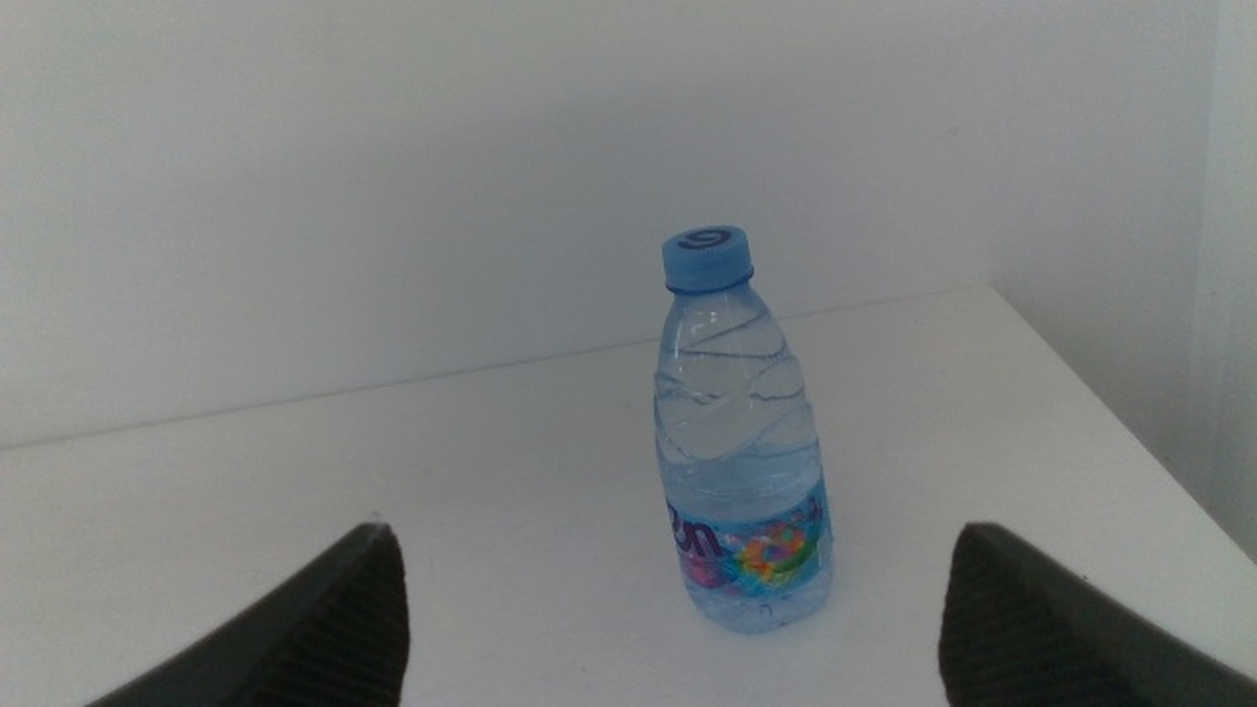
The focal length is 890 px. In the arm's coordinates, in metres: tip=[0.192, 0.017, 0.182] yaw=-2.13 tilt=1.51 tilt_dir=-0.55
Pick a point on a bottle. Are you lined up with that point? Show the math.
Bottle: pixel (735, 431)
Going straight down, the gripper lands: below the picture
Gap right in the picture: about 0.019 m
Gap up in the picture: about 0.197 m
Picture right, in the arm's axes = (cos(yaw), sin(yaw)) = (cos(-2.13), sin(-2.13)) = (-0.531, -0.848)
Picture up, in the arm's axes = (-sin(yaw), cos(yaw)) = (0.848, -0.531)
Move = gap right * picture right + gap up * picture up = 0.019 * (-0.531, -0.848) + 0.197 * (0.848, -0.531) = (0.157, -0.121) m
Target = tip + move = (0.192, 0.017) + (0.157, -0.121) = (0.349, -0.104) m
Distance to move = sqrt(0.157^2 + (-0.121)^2) = 0.198 m
Lined up (within 0.02 m)? 0.198 >= 0.02, so no
